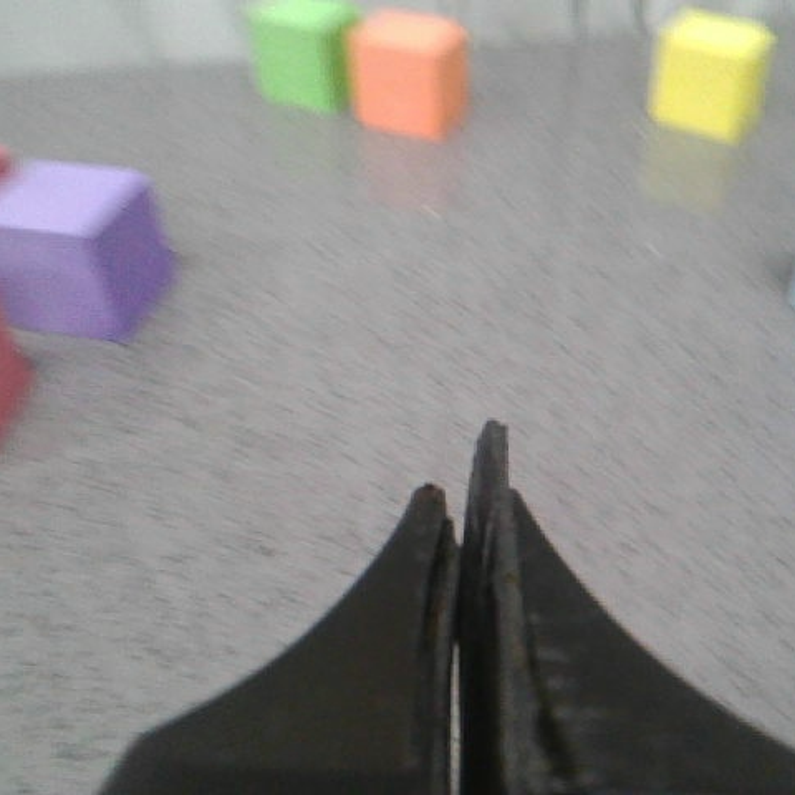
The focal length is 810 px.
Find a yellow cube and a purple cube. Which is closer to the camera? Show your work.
Yellow cube: pixel (711, 70), depth ~ 57.2 cm
Purple cube: pixel (67, 239), depth ~ 36.3 cm
Depths: 36.3 < 57.2
Closer to the camera: purple cube
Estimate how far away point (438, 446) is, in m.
0.35
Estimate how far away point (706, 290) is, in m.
0.45
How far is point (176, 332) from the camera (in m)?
0.41
